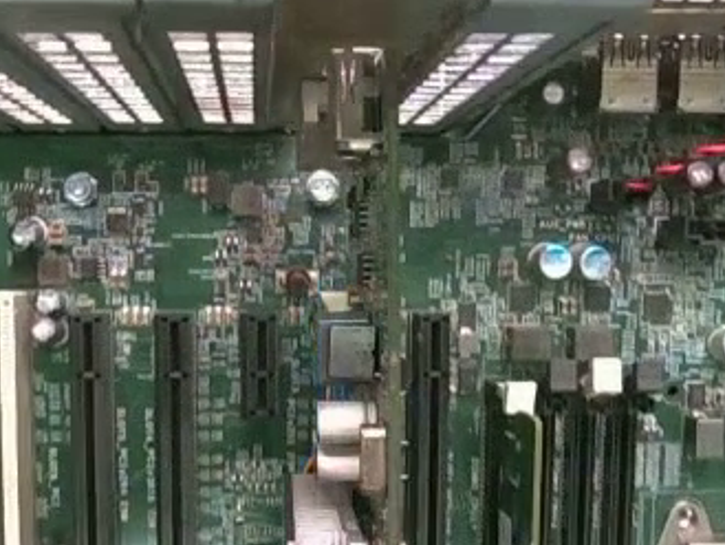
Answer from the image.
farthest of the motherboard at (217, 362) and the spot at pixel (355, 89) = motherboard at (217, 362)
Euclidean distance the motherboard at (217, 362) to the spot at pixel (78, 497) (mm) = 47
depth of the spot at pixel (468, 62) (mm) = 140
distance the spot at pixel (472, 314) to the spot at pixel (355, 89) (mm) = 100
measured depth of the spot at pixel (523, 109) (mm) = 217
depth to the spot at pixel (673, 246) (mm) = 221
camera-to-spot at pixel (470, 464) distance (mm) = 217
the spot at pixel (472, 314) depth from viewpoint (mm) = 217
